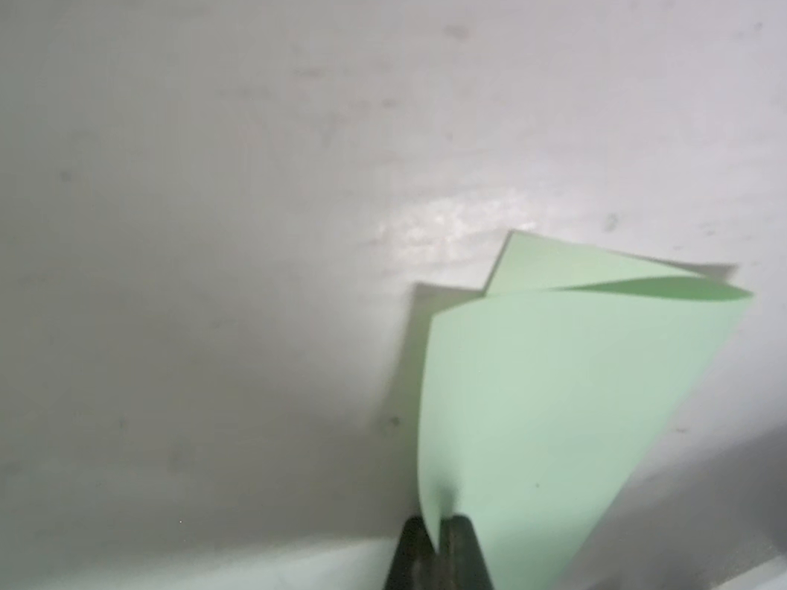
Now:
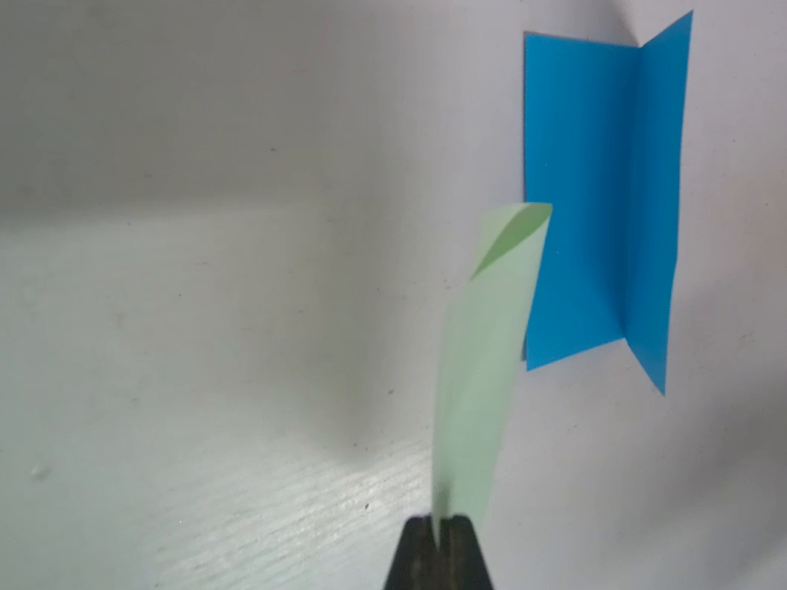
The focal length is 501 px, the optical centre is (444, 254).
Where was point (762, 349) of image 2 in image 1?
out of view
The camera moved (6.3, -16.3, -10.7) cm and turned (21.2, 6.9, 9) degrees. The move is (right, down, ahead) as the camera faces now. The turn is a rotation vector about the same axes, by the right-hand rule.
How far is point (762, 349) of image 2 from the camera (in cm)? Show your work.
Match in image 1: out of view, so can't triangulate
Estimated depth ≈ 29.8 cm
